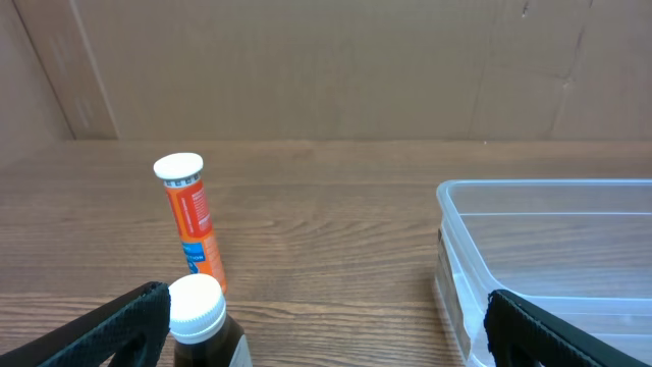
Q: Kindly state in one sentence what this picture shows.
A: The picture shows a gripper facing a tabletop that holds an orange tube, a dark bottle and a clear plastic container.
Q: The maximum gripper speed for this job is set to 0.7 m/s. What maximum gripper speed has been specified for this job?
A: 0.7 m/s
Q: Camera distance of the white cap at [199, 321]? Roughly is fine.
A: Roughly 16 cm.
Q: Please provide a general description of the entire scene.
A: An orange tube with a white lid and a dark bottle with a white lid stand on the left side of a brown surface, while a translucent plastic container sits on the right. A plain brown panel rises behind them. Two black gripper fingers extend into view from the lower corners.
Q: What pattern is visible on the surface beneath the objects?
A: The surface has a brown wood-grain pattern.
